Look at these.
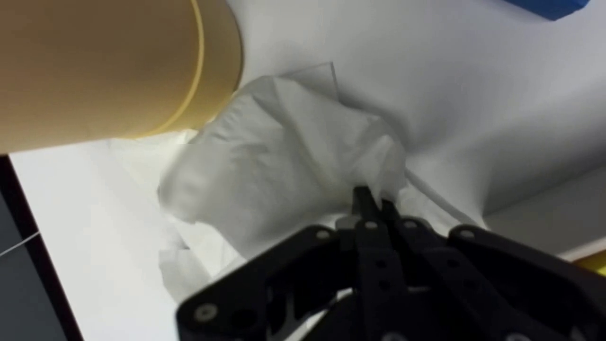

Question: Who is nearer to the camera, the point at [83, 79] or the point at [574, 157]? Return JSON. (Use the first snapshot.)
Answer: {"answer": "point at [83, 79]"}

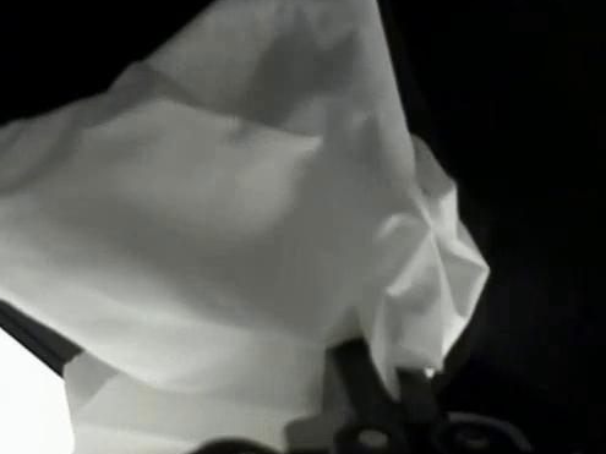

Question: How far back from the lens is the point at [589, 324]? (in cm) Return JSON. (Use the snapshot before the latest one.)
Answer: {"answer_cm": 8.9}

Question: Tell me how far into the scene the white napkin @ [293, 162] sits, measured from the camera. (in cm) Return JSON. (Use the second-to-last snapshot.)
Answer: {"answer_cm": 16.7}

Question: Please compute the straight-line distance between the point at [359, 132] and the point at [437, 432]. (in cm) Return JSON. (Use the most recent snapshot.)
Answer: {"answer_cm": 6.3}

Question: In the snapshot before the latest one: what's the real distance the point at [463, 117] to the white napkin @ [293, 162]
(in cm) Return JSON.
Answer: {"answer_cm": 9.8}

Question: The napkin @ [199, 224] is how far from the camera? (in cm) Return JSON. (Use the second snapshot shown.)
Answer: {"answer_cm": 16.7}

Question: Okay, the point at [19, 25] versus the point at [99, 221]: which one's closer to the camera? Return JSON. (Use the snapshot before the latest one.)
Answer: {"answer": "point at [19, 25]"}

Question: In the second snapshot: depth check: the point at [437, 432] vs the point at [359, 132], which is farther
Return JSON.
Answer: {"answer": "point at [359, 132]"}

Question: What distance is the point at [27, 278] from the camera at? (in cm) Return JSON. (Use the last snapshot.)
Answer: {"answer_cm": 16.5}

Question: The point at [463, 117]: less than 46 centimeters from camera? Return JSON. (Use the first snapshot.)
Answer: {"answer": true}

